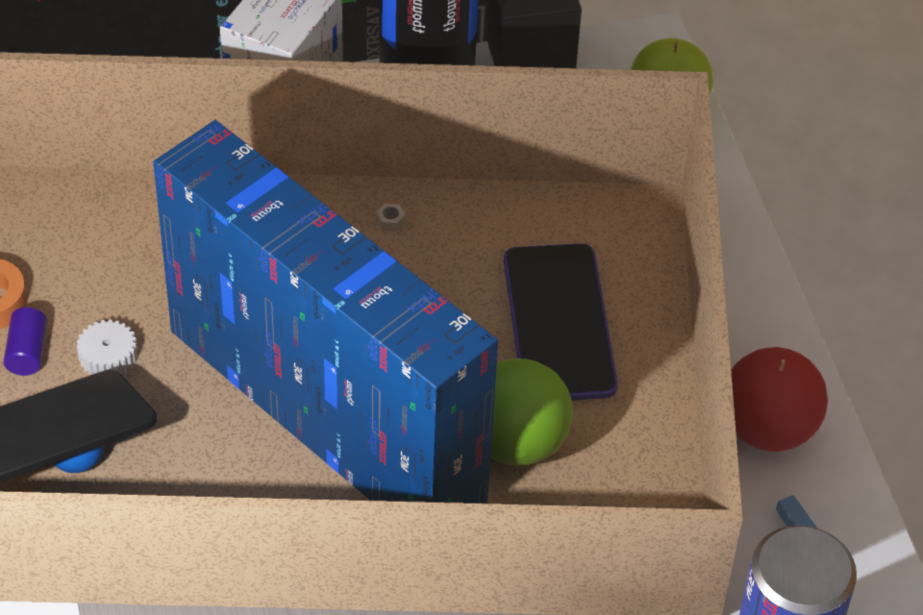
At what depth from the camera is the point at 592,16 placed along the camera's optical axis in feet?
10.540

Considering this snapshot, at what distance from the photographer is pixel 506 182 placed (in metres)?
1.832

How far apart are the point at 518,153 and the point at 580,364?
194 mm

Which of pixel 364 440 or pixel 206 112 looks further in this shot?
pixel 206 112

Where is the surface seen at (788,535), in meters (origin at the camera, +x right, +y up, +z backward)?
(0.207, -0.144, -1.488)

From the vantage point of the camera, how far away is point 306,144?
5.923 ft

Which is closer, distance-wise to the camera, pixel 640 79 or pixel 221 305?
pixel 221 305

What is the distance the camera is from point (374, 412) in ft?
5.099

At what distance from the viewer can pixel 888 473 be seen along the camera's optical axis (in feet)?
9.002

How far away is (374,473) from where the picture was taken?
1608 millimetres

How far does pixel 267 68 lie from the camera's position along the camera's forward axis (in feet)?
5.715

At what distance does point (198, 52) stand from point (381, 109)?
55.2 cm

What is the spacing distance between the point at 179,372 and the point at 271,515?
9.38 inches

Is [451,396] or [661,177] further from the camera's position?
[661,177]

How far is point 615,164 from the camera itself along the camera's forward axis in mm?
1819

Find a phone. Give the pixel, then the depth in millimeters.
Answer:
[561, 315], 1739 millimeters

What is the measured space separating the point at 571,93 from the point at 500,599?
405 mm

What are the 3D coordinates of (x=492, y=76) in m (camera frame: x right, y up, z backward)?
(0.023, 0.172, -1.746)
